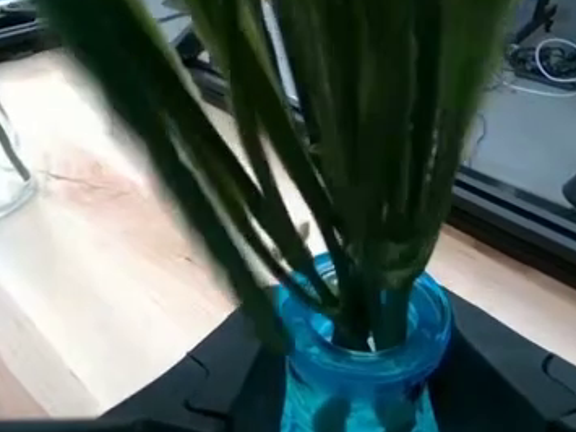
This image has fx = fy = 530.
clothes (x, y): no clothes visible
